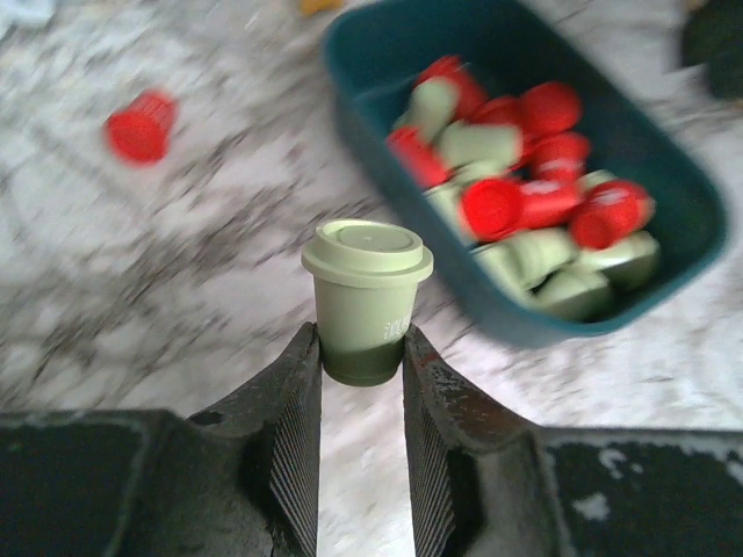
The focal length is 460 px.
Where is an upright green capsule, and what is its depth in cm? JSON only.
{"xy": [366, 303], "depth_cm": 11.7}
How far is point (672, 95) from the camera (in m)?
0.39
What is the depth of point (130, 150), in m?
0.28
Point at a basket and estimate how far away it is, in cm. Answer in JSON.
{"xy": [546, 332], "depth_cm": 21.5}
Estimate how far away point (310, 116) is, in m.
0.33
